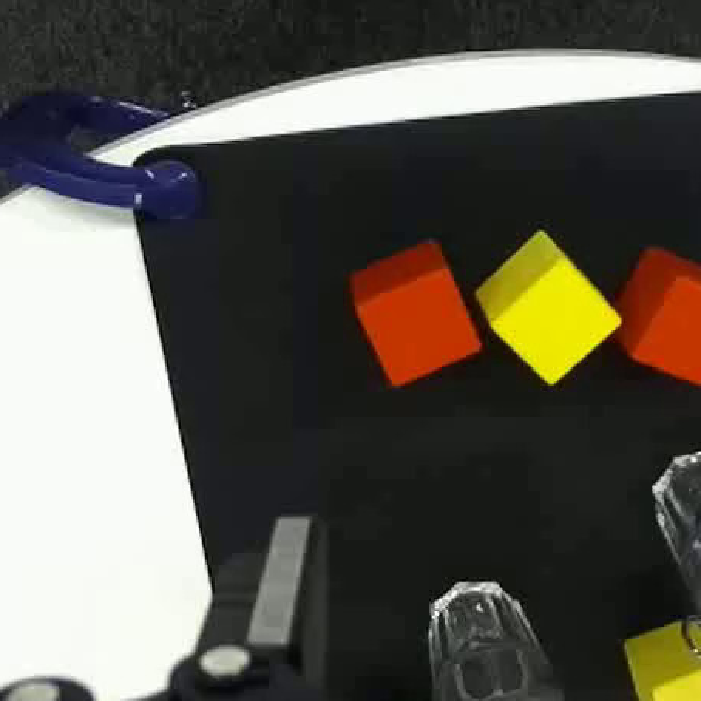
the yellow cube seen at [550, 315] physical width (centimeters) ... 6
